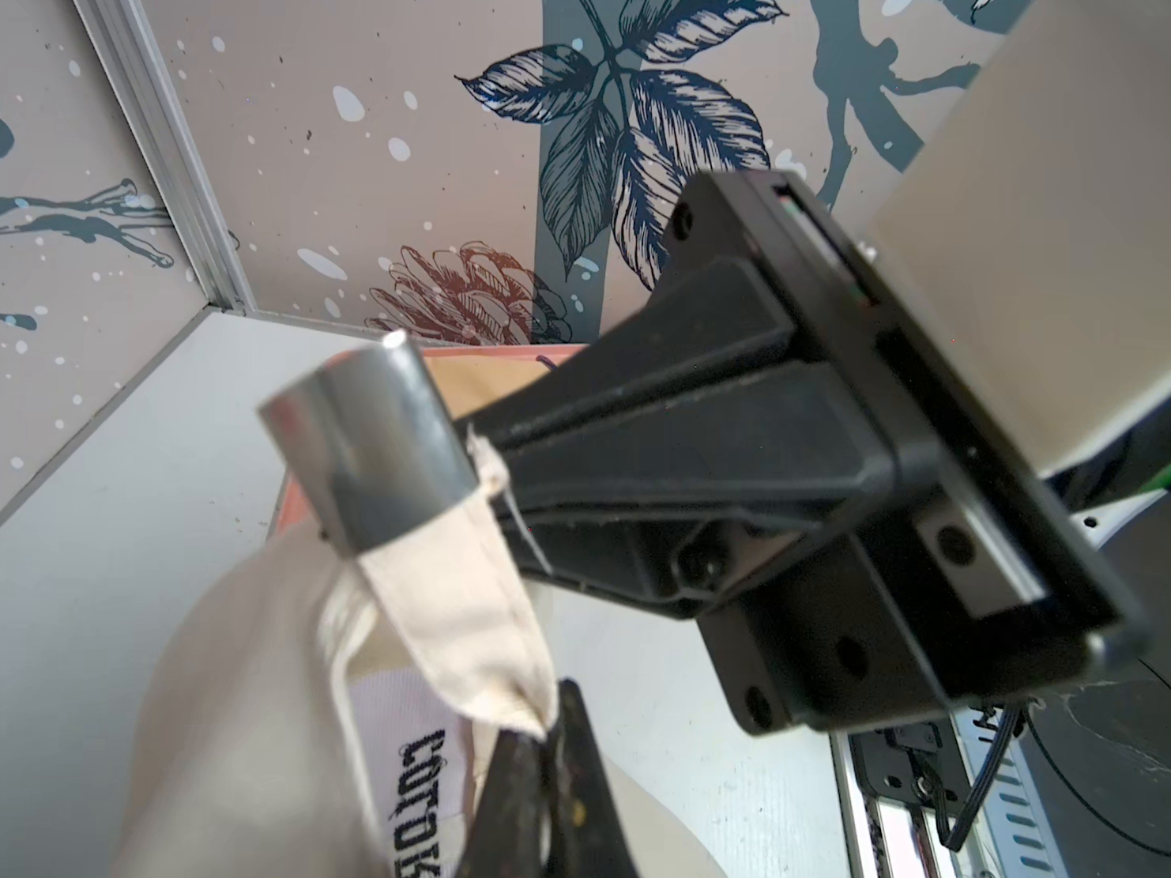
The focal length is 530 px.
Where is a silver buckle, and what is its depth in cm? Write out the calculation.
Position in the image: (367, 449)
Edges: (327, 361), (420, 526)
Apparent size = √((420 - 327)² + (526 - 361)²) = 189 px
Physical size ≈ 2.4 cm
Distance from the camera = focal length × physical size / apparent size = 530 × 2.4 / 189 = 6.7 cm
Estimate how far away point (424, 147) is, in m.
0.561
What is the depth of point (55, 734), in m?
0.362
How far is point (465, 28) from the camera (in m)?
0.481
